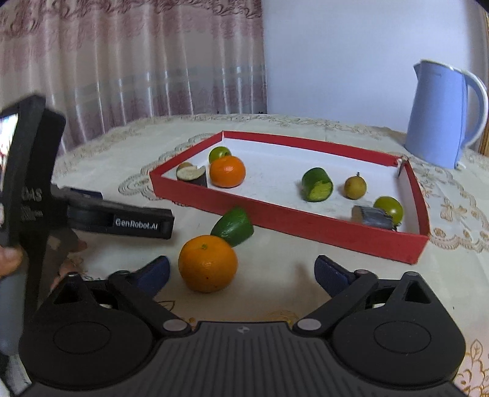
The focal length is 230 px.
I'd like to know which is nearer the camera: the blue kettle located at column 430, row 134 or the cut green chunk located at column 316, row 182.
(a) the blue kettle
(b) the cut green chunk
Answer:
(b) the cut green chunk
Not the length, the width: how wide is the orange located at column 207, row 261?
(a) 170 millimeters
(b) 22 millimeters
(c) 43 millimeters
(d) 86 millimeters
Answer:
(c) 43 millimeters
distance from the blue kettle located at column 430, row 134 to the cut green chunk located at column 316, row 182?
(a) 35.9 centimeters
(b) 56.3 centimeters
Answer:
(a) 35.9 centimeters
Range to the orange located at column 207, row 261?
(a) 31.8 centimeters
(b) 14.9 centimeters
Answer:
(b) 14.9 centimeters
